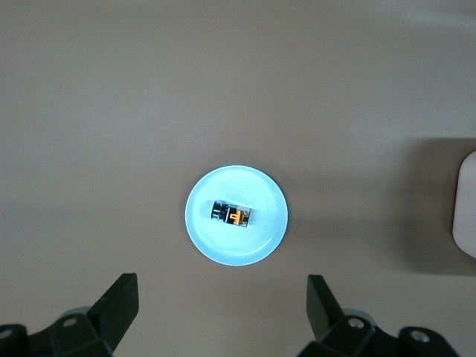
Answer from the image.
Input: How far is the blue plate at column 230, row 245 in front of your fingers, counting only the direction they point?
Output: 37.4 cm
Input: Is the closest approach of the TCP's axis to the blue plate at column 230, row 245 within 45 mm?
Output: no
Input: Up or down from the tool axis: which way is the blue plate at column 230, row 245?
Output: down
